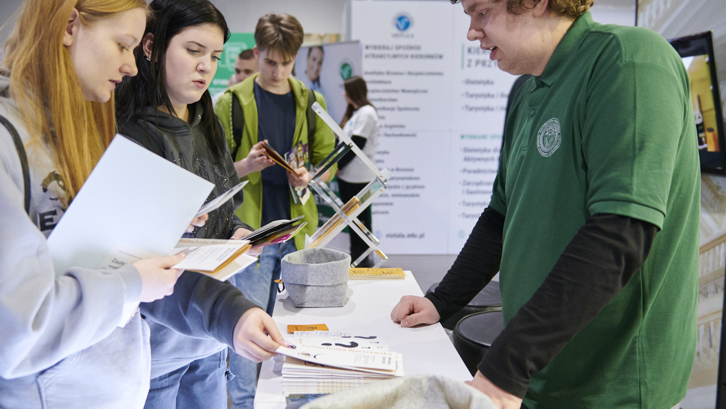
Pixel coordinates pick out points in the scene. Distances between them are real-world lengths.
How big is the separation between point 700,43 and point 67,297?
2.59 m

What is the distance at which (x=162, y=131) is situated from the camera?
1304mm

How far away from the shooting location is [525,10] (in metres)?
0.97

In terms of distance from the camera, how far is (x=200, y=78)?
1.39 metres

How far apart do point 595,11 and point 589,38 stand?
5719mm

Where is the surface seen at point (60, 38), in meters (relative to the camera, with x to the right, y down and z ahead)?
(-0.46, -0.25, 0.77)

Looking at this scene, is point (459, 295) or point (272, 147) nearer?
point (459, 295)

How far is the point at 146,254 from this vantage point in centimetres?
82

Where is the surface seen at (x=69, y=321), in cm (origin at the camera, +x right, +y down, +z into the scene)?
(-38, 15, 67)

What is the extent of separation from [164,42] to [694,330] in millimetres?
1346

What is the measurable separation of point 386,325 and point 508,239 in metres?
0.39

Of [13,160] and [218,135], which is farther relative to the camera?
[218,135]

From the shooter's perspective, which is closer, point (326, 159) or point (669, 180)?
point (669, 180)

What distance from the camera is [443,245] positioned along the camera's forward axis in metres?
5.45

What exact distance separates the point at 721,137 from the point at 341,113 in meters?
3.12

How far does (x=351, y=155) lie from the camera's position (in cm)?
434

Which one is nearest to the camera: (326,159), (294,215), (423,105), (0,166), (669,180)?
(0,166)

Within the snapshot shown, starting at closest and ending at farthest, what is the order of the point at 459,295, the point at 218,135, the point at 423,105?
the point at 459,295 < the point at 218,135 < the point at 423,105

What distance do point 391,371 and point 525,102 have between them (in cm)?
60

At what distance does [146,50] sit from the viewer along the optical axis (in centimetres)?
136

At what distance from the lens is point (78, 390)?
29.8 inches

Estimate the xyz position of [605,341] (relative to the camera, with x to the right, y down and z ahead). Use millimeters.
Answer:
(407, 231, 918)

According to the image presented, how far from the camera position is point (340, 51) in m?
4.71
